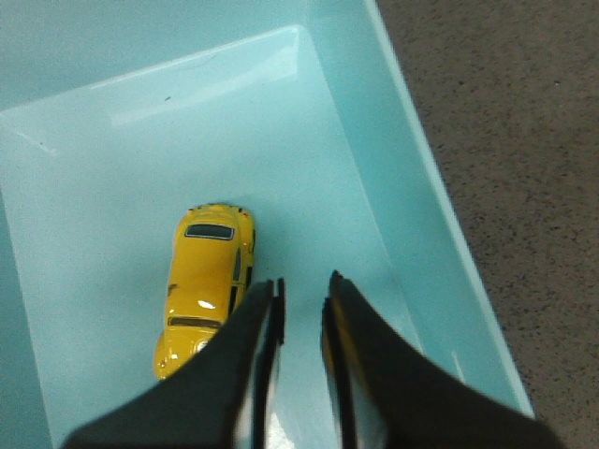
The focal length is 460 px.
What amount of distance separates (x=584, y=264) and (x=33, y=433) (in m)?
0.34

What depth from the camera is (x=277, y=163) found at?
0.30m

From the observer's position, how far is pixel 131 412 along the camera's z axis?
0.207ft

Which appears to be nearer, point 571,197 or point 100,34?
point 100,34

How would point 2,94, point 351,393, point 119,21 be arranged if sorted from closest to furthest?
point 351,393
point 119,21
point 2,94

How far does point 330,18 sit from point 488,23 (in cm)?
13.0

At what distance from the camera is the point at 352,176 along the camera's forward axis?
298mm

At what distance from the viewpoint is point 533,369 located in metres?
0.28

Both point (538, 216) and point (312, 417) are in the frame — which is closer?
point (312, 417)

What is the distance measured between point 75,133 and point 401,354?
28.4cm

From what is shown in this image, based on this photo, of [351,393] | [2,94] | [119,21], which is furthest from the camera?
[2,94]

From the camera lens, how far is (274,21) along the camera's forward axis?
303 millimetres

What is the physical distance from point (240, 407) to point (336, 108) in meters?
0.26

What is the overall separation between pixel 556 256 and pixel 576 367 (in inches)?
2.60

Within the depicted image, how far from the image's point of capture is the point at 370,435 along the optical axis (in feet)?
0.22

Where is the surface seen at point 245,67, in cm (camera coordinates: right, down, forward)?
(-3.7, -9.2, 31.1)

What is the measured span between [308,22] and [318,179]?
0.10 meters

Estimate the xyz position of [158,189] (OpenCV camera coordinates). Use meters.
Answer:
(-0.091, -0.009, 0.295)

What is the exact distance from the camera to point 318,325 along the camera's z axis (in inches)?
11.00

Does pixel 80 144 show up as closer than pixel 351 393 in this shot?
No

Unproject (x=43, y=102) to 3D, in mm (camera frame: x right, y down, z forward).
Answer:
(-169, -67, 305)

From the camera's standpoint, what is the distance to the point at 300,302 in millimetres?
282

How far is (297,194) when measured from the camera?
0.969 feet
